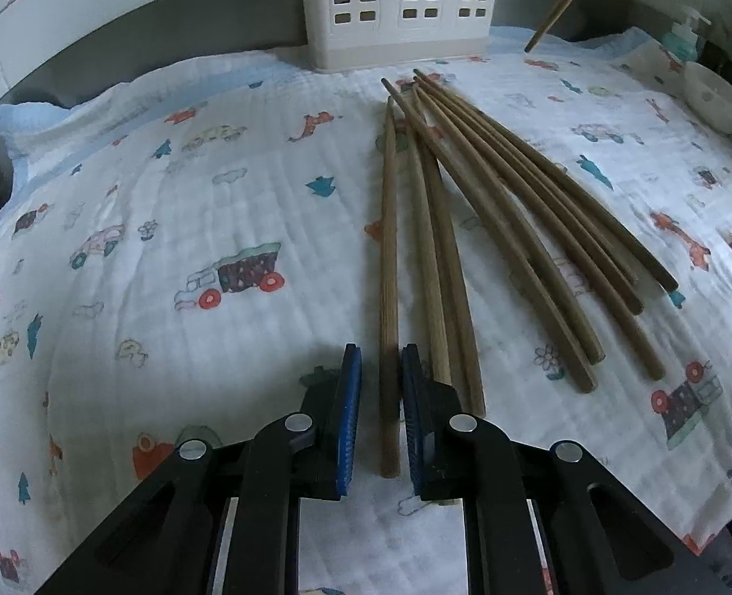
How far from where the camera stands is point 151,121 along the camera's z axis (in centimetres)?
24.9

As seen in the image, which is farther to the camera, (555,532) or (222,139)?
(222,139)

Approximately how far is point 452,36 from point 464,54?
0.029m

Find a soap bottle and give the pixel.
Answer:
(681, 37)

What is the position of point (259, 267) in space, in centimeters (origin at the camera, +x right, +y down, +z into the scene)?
(-4.9, -1.3, 15.4)

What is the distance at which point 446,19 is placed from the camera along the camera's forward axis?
9.47 inches

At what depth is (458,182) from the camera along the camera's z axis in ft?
0.569

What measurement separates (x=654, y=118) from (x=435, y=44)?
0.813 ft

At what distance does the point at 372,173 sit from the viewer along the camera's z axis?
18.3cm

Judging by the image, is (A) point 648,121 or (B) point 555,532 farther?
(A) point 648,121

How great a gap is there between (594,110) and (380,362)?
0.956 feet

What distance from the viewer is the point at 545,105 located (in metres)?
0.226

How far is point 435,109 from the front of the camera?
0.698 feet

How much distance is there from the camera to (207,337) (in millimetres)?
136

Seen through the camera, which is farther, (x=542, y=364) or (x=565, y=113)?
(x=565, y=113)

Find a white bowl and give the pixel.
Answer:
(718, 94)

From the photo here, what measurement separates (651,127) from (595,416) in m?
0.302

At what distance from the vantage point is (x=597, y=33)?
1.175 ft

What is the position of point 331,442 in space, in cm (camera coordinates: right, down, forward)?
(-0.8, 3.4, 7.6)

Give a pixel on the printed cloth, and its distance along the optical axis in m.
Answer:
[167,255], 0.161 m
